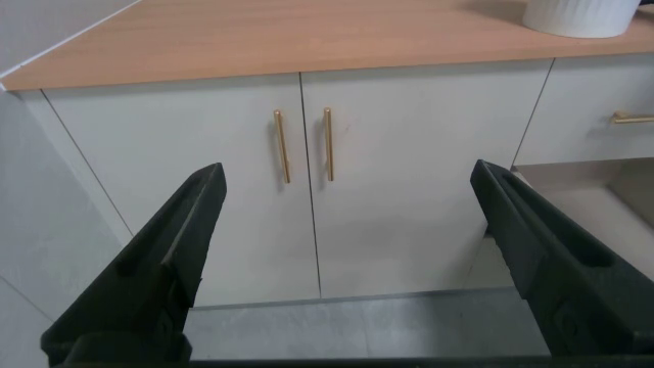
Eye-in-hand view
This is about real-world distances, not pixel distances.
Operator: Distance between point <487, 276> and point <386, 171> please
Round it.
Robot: I get 52 cm.
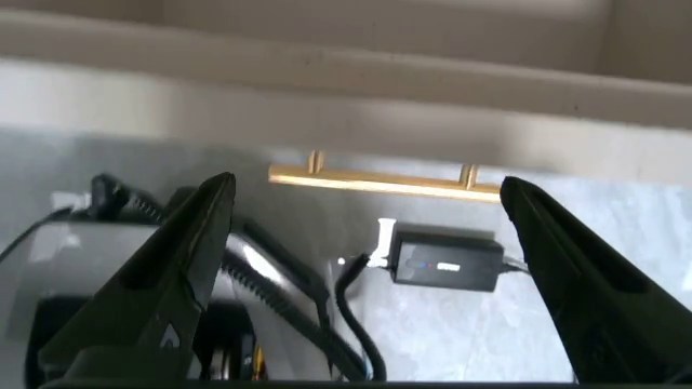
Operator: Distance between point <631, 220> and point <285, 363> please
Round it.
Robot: I get 74 cm.
